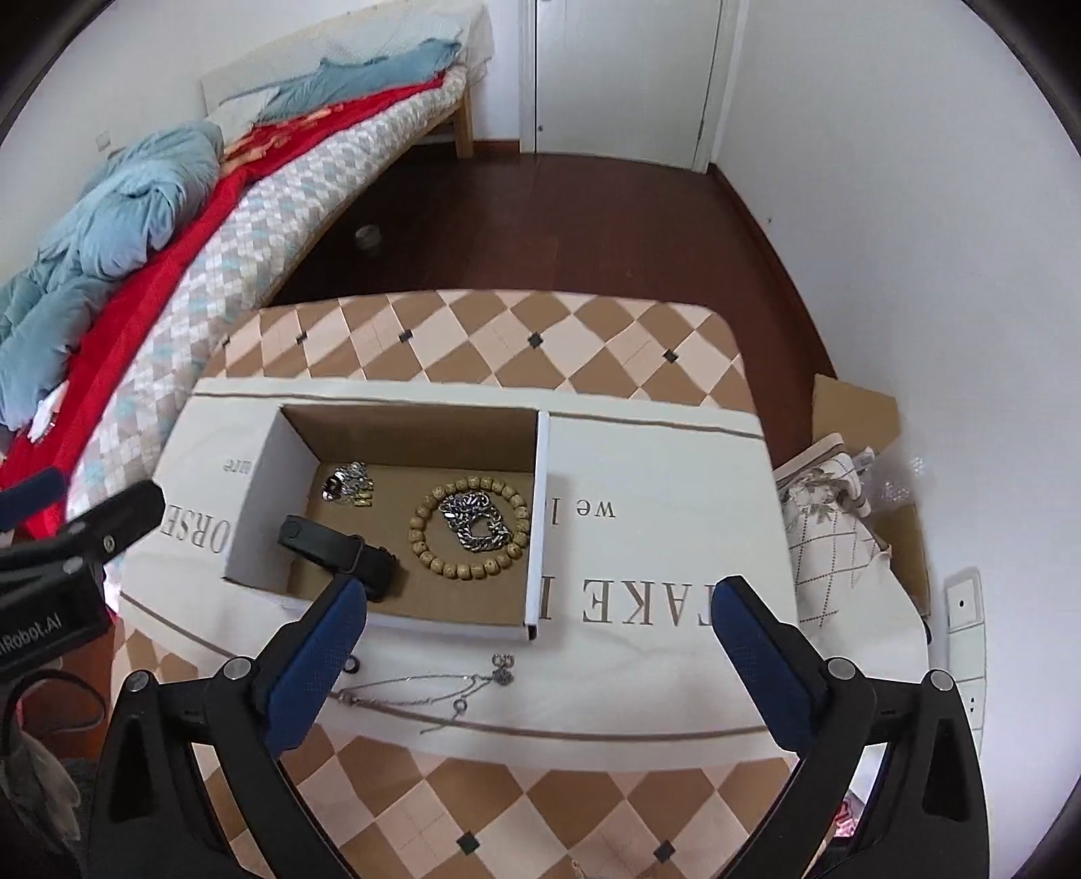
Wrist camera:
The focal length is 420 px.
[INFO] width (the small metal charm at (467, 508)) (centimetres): 3.3
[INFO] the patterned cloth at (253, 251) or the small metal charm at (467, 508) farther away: patterned cloth
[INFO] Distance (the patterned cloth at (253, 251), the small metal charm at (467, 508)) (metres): 0.578
